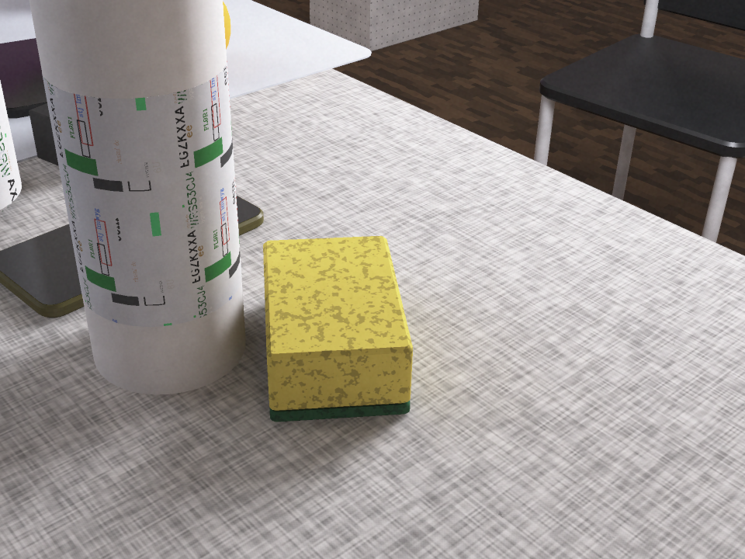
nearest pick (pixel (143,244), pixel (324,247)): pixel (143,244)
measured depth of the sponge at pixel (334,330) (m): 0.437
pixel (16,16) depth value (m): 0.904
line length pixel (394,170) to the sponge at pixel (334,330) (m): 0.242
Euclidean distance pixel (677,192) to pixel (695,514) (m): 2.216
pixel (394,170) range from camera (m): 0.657
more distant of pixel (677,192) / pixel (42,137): pixel (677,192)
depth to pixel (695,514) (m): 0.400
